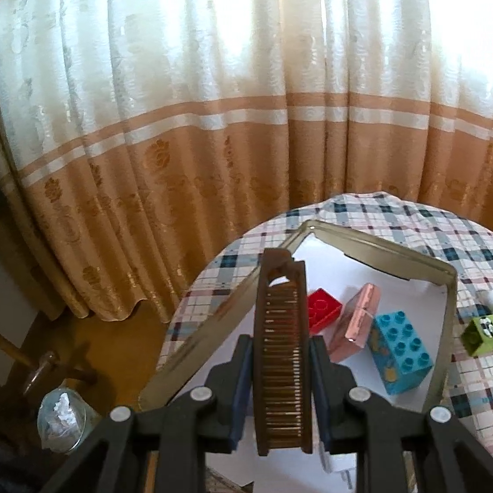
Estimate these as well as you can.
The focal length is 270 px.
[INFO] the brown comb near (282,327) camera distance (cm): 11.9
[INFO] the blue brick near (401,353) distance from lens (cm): 19.2
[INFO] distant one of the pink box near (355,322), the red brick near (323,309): red brick
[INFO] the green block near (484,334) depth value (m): 0.214
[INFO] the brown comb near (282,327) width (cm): 2.3
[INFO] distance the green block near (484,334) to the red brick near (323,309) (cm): 17.6
